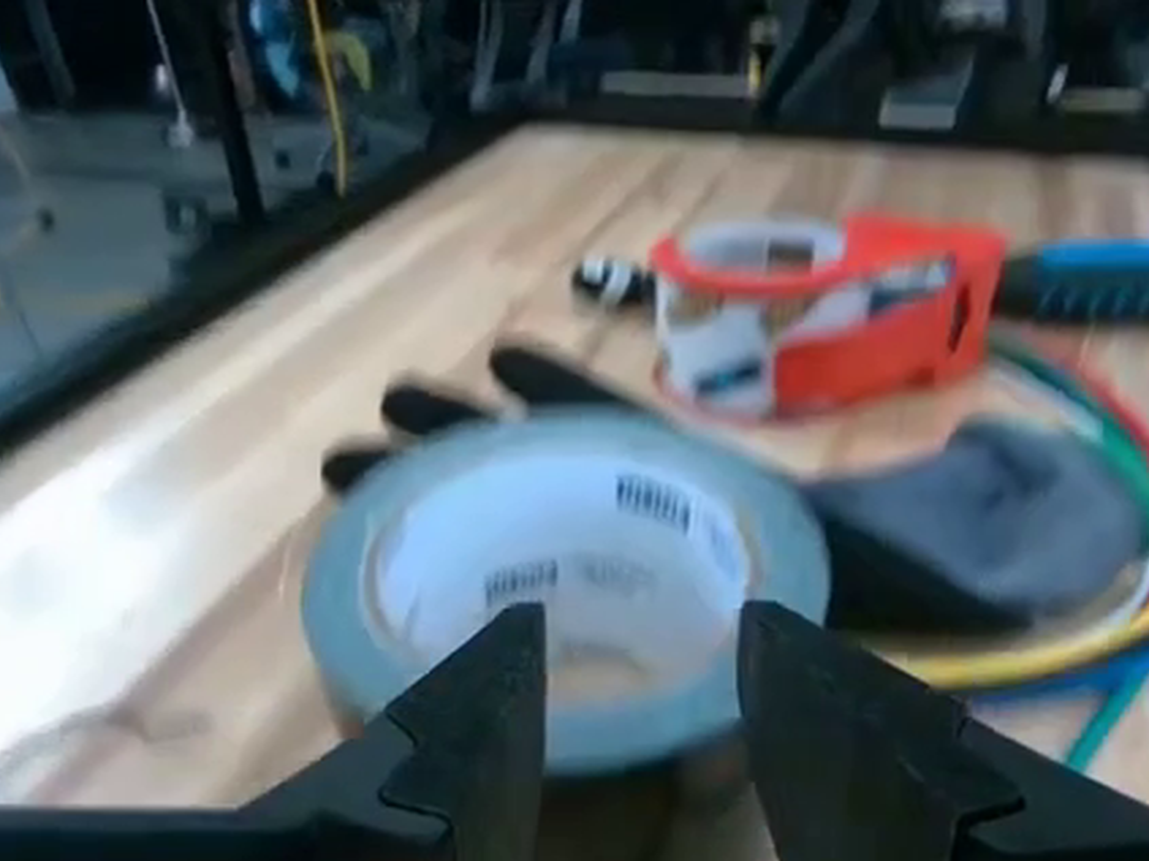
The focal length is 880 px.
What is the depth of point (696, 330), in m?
0.335
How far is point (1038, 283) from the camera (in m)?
0.387
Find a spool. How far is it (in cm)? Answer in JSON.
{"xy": [577, 511], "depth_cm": 22.0}
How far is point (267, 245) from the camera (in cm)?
49.9
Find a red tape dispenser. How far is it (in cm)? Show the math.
Location: (824, 316)
Opposite edges: (657, 326), (990, 305)
Size in pixels = √((990 - 657)² + (326 - 305)²) = 334 px
Physical size ≈ 13.0 cm
Distance = focal length × physical size / size in pixels = 880 × 13.0 / 334 = 34.3 cm
